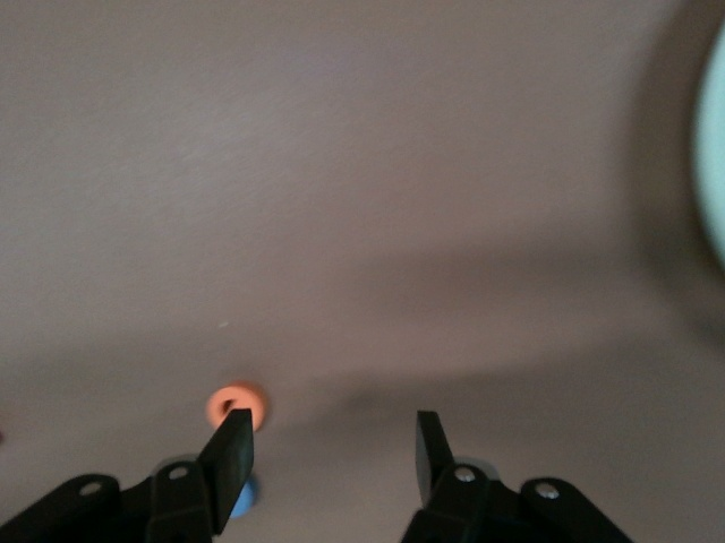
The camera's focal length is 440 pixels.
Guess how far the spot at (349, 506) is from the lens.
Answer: The spot at (349, 506) sits about 0.222 metres away.
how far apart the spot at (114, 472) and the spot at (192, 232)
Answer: 0.137 metres
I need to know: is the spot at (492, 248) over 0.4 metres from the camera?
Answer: No
